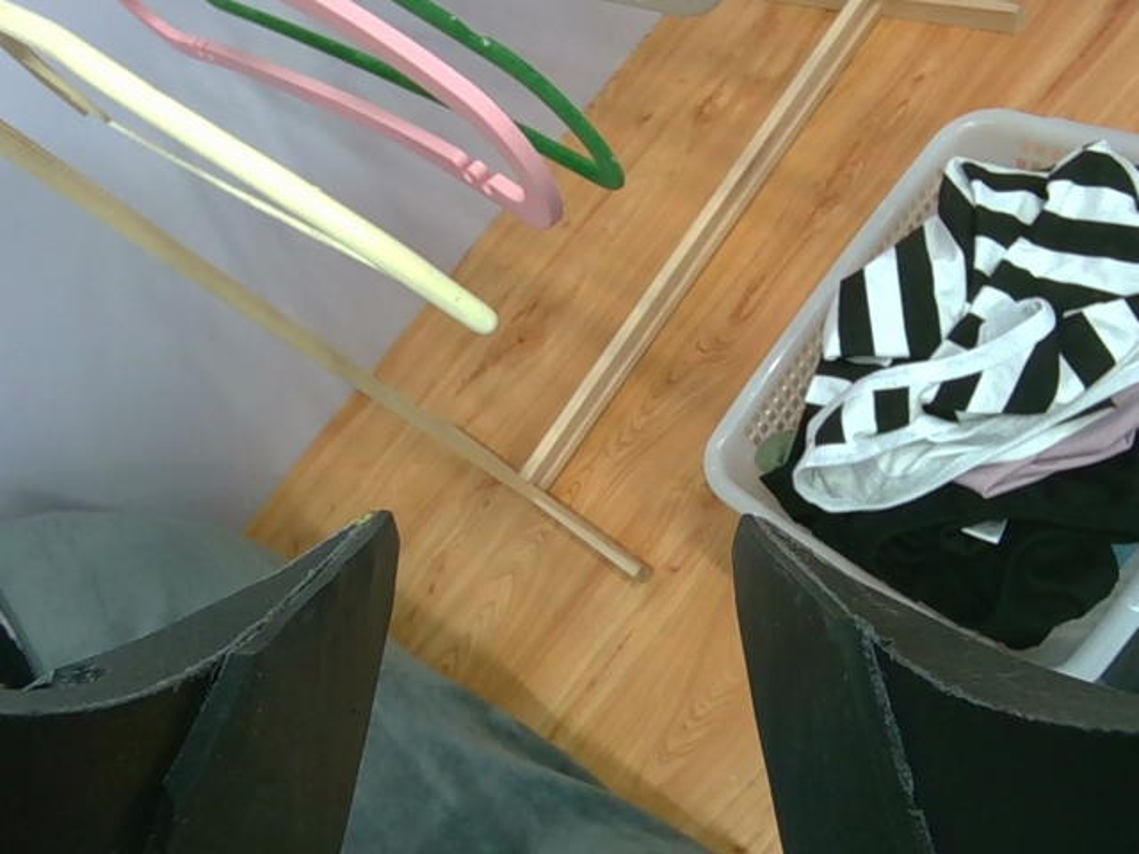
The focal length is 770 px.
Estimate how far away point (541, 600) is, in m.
0.677
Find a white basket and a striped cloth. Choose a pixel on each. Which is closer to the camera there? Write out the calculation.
White basket: at (1002, 137), depth ≈ 54.3 cm
Striped cloth: at (999, 315), depth ≈ 42.9 cm
Compare the depths: 42.9 < 54.3
Answer: striped cloth
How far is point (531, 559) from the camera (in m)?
0.697
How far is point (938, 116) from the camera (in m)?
0.686
